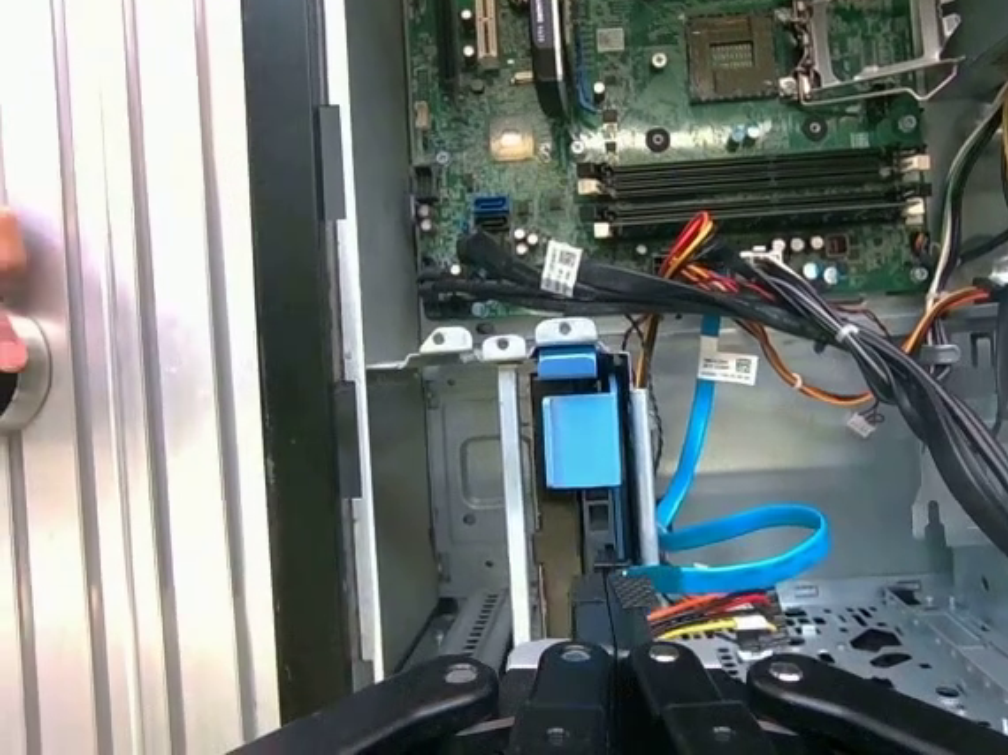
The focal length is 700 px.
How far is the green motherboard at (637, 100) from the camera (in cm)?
33.6
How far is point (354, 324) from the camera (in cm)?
19.1
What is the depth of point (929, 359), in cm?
30.5
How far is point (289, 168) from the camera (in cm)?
18.6
